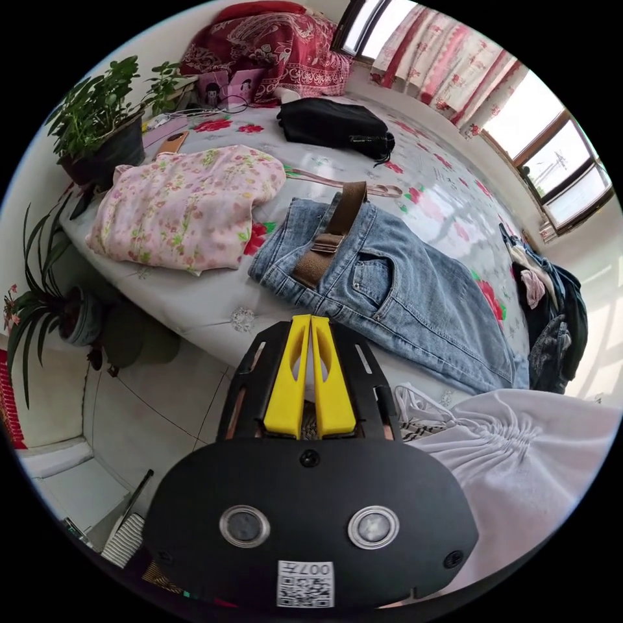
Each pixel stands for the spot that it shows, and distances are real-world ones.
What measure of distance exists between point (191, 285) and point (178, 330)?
0.11 metres

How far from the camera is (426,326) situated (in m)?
0.41

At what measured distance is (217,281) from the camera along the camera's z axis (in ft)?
1.17

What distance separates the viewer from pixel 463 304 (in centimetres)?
48.2

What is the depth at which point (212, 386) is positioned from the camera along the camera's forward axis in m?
1.31

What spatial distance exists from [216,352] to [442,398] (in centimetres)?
59.7

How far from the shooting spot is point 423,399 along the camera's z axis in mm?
329

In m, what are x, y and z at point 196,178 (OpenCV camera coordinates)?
(-0.296, -0.346, 0.322)

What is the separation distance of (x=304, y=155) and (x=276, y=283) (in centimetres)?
60.8

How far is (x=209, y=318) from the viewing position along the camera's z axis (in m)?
0.34

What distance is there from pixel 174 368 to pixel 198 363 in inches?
9.67

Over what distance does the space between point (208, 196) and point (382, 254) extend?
398 mm

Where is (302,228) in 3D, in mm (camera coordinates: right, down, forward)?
(-29, -203, 395)

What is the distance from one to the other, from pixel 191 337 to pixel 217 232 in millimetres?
228

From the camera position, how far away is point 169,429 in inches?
43.90

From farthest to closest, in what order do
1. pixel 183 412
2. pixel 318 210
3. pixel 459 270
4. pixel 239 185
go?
pixel 183 412
pixel 459 270
pixel 318 210
pixel 239 185

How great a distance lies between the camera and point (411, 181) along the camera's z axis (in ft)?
2.26

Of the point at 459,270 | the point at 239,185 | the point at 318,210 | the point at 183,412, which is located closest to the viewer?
the point at 239,185

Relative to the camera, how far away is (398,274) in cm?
36.5

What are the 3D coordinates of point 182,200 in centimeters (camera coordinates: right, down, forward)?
(-28.4, -24.9, 28.3)

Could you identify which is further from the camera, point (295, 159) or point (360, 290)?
point (295, 159)

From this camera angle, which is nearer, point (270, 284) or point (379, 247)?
point (270, 284)
